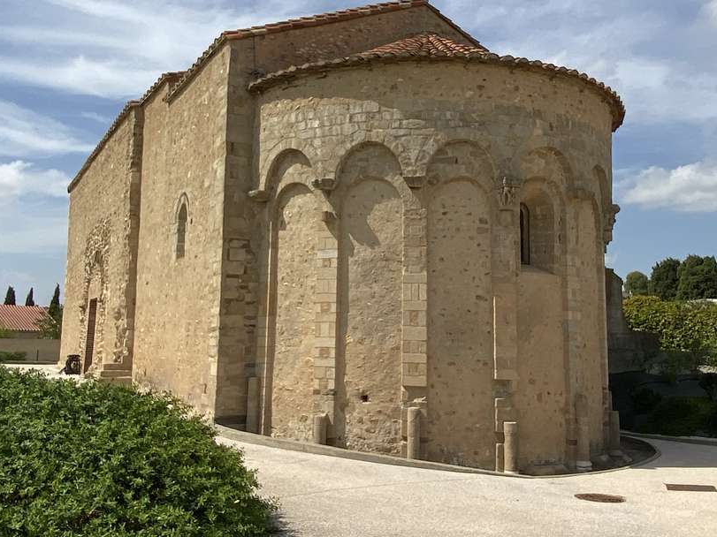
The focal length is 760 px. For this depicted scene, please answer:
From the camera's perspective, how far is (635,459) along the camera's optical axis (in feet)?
48.0

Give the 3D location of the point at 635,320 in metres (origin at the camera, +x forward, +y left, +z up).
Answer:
(26.79, -9.80, -1.81)

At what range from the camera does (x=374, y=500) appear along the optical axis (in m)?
9.11

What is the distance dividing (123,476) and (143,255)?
15.5 metres

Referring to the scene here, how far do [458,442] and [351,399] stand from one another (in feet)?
6.33

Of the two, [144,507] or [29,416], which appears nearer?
[144,507]

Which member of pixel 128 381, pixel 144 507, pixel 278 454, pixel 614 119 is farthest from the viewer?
pixel 128 381

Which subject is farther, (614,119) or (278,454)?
(614,119)

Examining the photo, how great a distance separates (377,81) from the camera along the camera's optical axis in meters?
13.4

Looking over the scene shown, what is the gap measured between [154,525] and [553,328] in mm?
9571

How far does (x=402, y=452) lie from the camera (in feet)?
41.6

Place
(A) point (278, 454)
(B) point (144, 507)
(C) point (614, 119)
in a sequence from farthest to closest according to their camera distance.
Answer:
(C) point (614, 119)
(A) point (278, 454)
(B) point (144, 507)

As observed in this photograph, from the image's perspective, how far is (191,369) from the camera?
52.6 feet

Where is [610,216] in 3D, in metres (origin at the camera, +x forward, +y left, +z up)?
(15.52, -5.20, 1.07)

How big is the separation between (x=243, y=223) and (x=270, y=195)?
0.84 meters

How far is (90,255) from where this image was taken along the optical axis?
27.6 metres

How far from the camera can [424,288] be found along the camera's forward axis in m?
12.9

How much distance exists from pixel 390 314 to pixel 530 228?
130 inches

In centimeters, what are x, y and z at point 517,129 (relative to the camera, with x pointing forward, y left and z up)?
(1342, -285, 250)

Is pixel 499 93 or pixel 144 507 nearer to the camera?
pixel 144 507

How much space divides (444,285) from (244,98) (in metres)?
5.71

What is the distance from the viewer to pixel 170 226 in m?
18.6

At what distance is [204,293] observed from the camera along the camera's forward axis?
50.7ft
